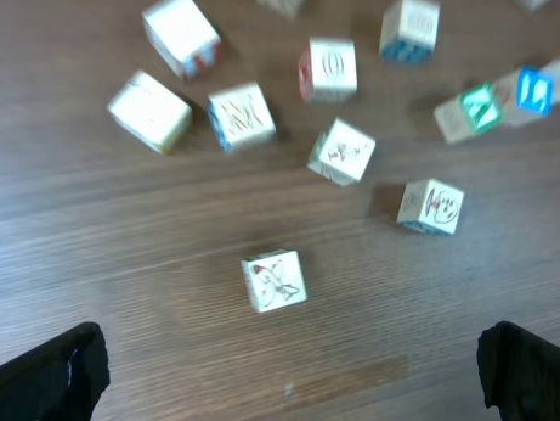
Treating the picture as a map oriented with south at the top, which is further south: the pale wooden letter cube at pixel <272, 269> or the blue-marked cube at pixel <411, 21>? the blue-marked cube
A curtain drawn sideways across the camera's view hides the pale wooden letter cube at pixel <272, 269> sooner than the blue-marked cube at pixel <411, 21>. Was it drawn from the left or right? left
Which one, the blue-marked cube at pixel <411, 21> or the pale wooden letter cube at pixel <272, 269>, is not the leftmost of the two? the blue-marked cube
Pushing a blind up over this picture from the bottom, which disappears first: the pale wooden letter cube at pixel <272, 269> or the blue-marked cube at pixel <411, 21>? the pale wooden letter cube
